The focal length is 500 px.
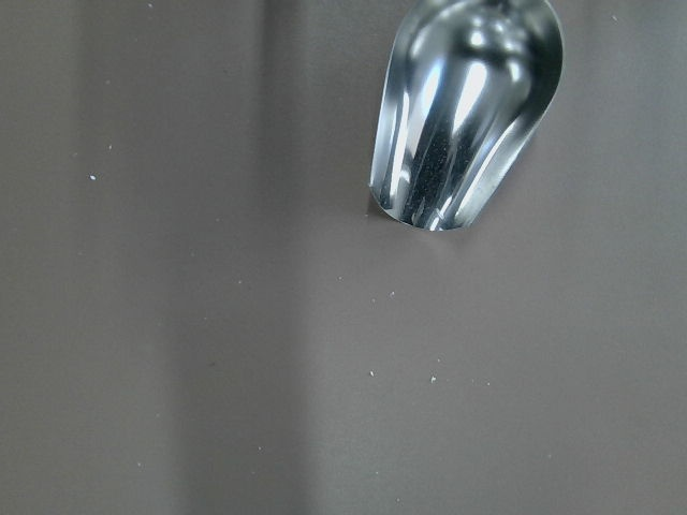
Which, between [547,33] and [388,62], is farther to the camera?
[388,62]

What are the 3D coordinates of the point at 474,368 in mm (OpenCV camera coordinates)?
(87, 75, 331)

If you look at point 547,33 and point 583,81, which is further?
point 583,81

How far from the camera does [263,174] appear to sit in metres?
0.33

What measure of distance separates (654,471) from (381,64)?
12.87 inches

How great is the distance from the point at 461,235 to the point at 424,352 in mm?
82

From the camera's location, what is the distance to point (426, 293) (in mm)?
329

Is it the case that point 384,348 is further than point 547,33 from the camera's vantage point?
Yes

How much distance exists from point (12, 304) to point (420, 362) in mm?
277

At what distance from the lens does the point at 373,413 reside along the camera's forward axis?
334 millimetres

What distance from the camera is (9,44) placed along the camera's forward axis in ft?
1.07

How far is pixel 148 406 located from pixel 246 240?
13.1cm

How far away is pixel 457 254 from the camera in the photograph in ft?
1.08

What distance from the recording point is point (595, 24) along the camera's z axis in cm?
31.9

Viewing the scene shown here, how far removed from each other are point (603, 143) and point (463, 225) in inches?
4.28

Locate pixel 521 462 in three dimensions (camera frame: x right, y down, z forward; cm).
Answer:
(11.9, 14.0, 33.4)

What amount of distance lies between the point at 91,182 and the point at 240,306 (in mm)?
128

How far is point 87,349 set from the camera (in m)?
0.34

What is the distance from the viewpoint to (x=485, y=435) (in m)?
0.33

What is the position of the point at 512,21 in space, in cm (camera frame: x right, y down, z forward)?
(9.8, -13.7, 29.0)

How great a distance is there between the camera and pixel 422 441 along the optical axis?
0.33m
